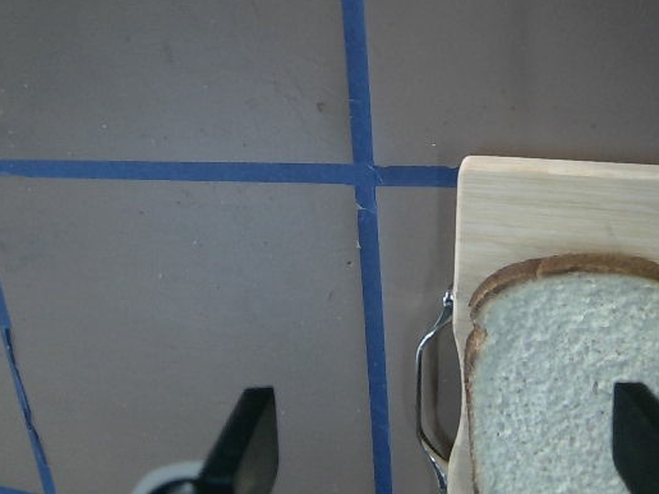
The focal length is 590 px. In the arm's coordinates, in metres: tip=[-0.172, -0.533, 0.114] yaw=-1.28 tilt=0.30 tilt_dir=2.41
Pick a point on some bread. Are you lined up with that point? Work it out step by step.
Bread: at (571, 324)
Spot straight below the gripper: (485, 265)
Offset right in the image ≈ 0.036 m
Offset up in the image ≈ -0.018 m
Image right, in the arm's axes = (cos(yaw), sin(yaw)) = (cos(-1.28), sin(-1.28)) = (0.287, -0.958)
Image up, in the arm's axes = (-sin(yaw), cos(yaw)) = (0.958, 0.287)
Move = offset right · image right + offset up · image up = 0.036 · (0.287, -0.958) + (-0.018) · (0.958, 0.287) = (-0.007, -0.040) m
Target = tip + move = (-0.172, -0.533) + (-0.007, -0.040) = (-0.179, -0.573) m
Distance to move = √((-0.007)² + (-0.040)²) = 0.041 m
Lined up (within 0.02 m)? 0.041 ≥ 0.02, so no
